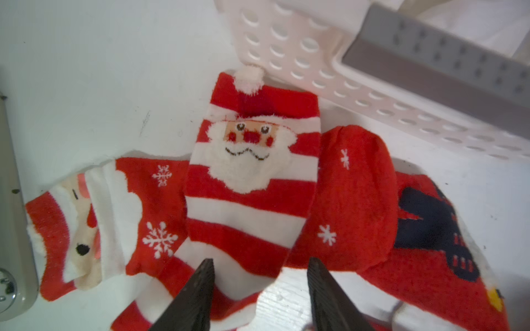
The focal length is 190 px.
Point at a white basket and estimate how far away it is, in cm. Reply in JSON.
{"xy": [282, 40], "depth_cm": 8.2}
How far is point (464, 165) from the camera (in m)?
0.138
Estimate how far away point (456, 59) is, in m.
0.057
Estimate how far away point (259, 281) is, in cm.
8.4
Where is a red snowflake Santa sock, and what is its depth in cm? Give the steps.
Position in the image: (107, 225)
Endpoints: (100, 167), (125, 272)
Span in pixels = √((125 − 100)² + (272 − 167)²) = 108 px
True span ≈ 7.1 cm
Depth = focal length × true span / span in pixels = 190 × 7.1 / 108 = 12.5 cm
